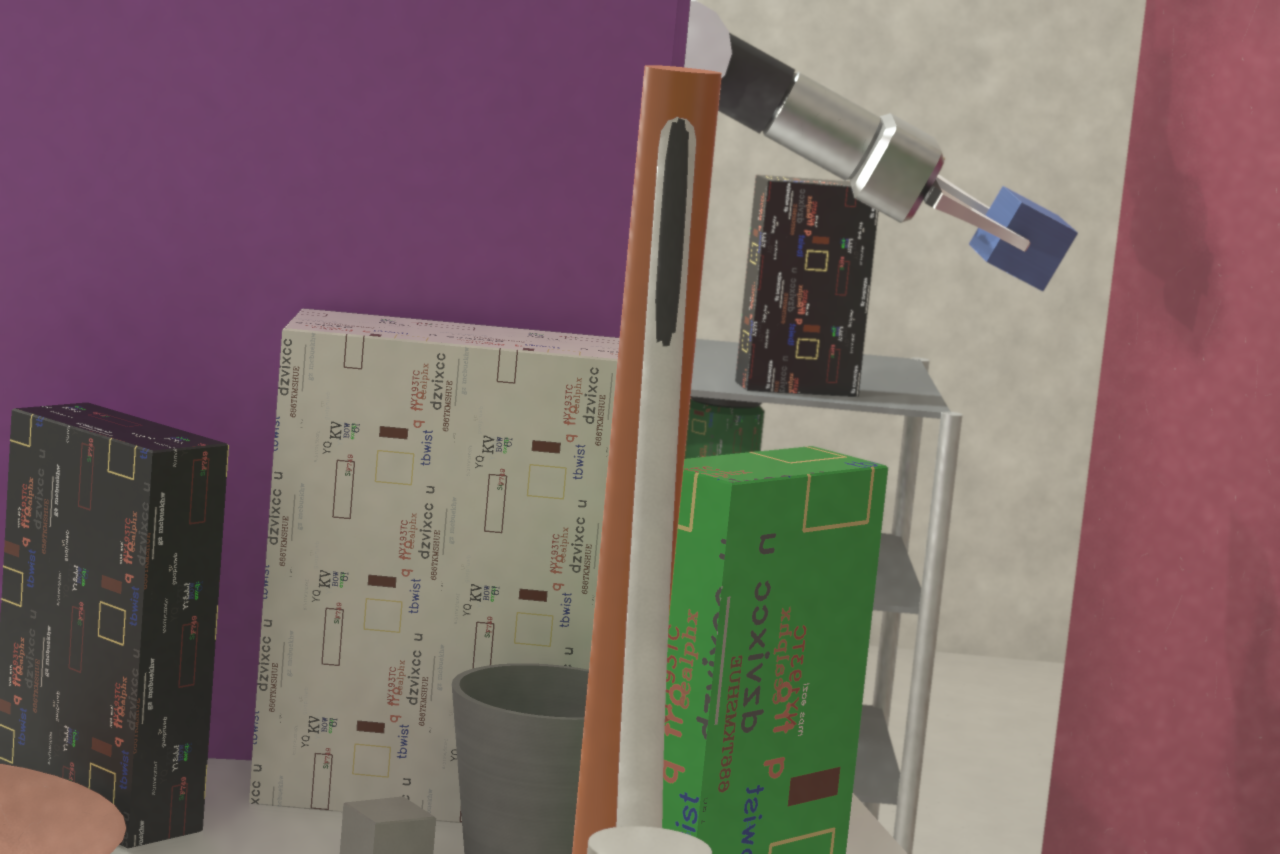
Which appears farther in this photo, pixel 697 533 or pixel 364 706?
pixel 364 706

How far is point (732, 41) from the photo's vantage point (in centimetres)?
174.1

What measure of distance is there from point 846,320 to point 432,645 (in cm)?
113.6

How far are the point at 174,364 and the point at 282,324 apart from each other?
49mm

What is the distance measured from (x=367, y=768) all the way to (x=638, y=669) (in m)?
0.524

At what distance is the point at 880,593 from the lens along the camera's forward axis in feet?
7.596

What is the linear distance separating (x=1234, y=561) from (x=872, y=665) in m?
2.915

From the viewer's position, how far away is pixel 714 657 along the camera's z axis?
1.031 meters

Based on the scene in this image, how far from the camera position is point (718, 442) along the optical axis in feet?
7.864

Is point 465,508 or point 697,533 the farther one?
point 465,508

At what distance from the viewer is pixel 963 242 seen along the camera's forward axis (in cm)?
463.3

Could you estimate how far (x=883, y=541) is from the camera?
2.513 metres

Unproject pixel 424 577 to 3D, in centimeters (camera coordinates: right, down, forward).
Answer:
(-8.9, 6.2, 117.0)

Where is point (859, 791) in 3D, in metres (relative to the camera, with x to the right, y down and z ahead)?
(0.179, 0.297, 2.316)

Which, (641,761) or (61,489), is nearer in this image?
(641,761)

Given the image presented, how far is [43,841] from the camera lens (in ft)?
3.599

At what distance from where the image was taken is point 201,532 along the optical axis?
111.8 cm

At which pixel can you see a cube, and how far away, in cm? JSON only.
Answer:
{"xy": [1031, 227], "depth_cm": 175.0}
